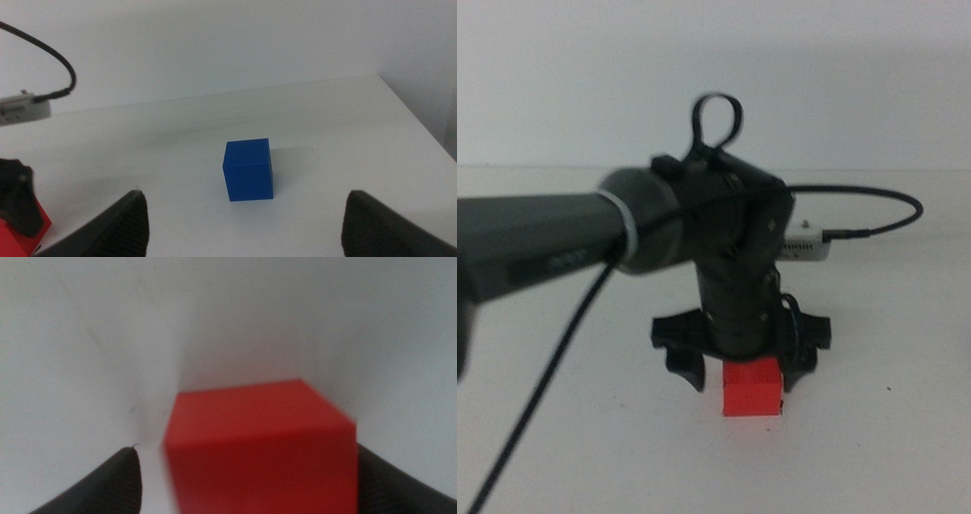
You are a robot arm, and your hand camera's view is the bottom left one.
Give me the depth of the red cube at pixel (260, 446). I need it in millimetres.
97 millimetres.
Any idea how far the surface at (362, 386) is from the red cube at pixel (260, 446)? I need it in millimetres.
66 millimetres.
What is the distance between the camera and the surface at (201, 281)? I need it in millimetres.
122 millimetres.
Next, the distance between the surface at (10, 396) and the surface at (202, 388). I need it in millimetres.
75 millimetres.
